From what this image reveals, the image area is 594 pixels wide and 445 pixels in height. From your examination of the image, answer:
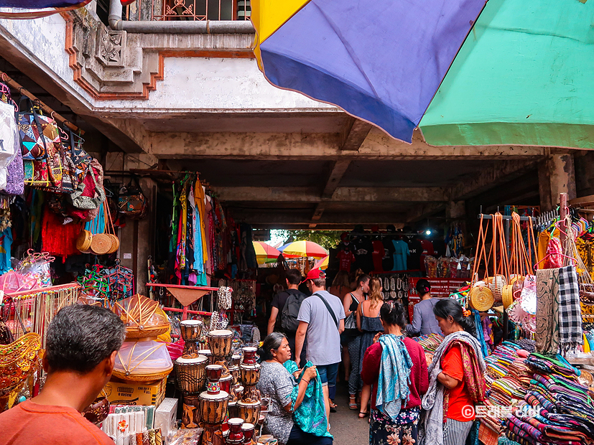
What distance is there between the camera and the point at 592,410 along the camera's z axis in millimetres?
2706

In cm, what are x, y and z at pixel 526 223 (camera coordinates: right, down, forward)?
(295, 1, 572)

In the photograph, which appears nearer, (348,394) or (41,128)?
(41,128)

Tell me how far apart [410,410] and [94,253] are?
11.7ft

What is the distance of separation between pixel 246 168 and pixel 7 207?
16.2 ft

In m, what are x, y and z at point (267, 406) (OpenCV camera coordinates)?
(-0.23, 1.41, 3.36)

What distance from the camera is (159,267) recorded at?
633 cm

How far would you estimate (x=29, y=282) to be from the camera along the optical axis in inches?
99.3

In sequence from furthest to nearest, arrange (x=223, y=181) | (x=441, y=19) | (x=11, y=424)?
(x=223, y=181) > (x=441, y=19) > (x=11, y=424)

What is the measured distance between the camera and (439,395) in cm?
343

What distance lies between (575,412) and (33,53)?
14.7 feet

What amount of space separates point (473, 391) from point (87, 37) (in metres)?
4.58

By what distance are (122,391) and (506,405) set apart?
2.85 m

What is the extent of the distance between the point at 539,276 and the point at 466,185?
5949 millimetres

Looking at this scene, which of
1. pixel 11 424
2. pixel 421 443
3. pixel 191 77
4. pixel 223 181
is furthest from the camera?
pixel 223 181

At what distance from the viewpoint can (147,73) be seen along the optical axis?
14.8 feet

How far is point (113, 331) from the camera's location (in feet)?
4.58

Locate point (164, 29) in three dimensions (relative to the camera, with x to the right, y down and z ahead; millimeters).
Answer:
(-1375, -2002, 4509)

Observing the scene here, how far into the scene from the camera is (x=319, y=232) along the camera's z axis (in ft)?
74.2

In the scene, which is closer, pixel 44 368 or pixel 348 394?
pixel 44 368

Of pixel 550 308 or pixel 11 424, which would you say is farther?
pixel 550 308

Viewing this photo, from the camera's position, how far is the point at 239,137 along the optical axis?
20.3ft

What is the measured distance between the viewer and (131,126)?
537 cm
